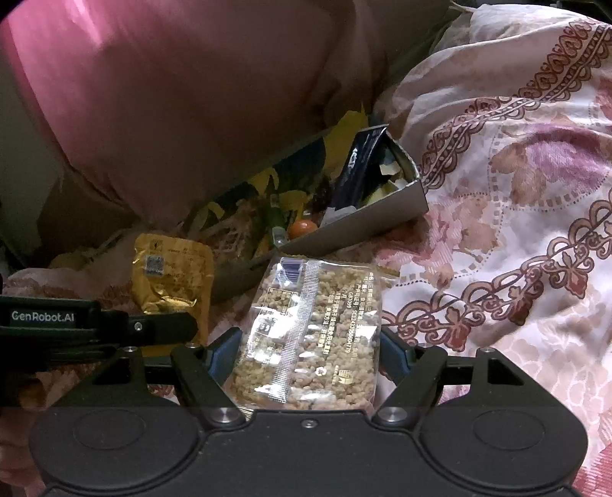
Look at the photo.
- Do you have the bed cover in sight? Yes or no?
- Yes
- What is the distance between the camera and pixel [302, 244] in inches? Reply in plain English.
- The distance between the lens and pixel [302, 244] is 10.1 in.
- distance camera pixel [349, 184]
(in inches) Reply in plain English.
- From the lens, pixel [349, 184] is about 11.5 in away.
